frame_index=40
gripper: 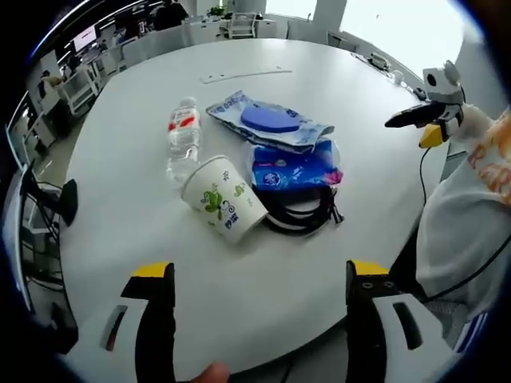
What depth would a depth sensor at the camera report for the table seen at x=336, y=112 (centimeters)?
35.7 cm

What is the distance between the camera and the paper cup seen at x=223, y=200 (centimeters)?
16.3 cm

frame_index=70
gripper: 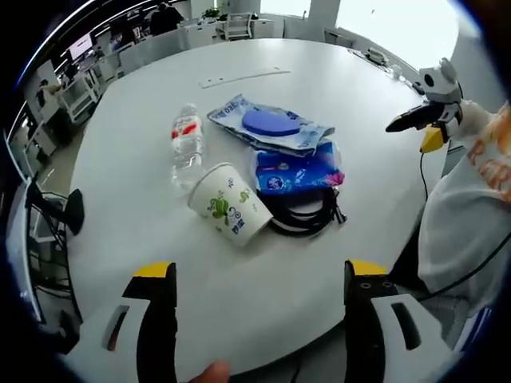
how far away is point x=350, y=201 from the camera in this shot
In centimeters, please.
24.3 cm

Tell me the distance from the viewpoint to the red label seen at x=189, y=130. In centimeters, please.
22.3 cm

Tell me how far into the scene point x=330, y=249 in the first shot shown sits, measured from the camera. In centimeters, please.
20.2 cm

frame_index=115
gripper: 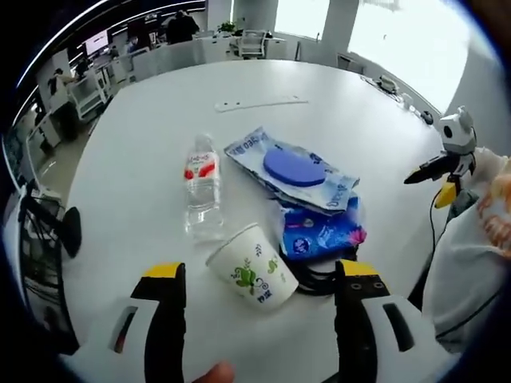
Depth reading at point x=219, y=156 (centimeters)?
29.9 cm

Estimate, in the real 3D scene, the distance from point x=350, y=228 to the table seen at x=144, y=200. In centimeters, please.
32.3 cm

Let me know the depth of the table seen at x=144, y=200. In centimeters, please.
23.2 cm

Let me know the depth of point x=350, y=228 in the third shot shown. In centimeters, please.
21.0 cm

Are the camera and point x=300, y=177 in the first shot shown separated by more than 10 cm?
Yes

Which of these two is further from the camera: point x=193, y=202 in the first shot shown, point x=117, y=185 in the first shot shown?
Point x=117, y=185 in the first shot shown

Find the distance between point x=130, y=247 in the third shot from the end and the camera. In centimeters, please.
17.3 cm

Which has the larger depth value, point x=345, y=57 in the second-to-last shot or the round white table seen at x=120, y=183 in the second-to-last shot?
Point x=345, y=57 in the second-to-last shot

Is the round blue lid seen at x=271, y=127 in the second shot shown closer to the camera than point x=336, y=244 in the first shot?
No

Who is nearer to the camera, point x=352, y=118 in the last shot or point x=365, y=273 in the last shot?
Point x=365, y=273 in the last shot

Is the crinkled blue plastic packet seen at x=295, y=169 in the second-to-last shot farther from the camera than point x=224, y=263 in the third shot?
Yes

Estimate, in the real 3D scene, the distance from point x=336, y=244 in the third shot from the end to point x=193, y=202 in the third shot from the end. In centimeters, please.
19.0 cm

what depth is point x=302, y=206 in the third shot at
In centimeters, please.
21.2 cm

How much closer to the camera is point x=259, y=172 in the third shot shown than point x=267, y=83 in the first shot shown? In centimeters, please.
13.4 cm

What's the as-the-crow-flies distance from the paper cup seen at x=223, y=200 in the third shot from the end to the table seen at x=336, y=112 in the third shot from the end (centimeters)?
35.9 cm

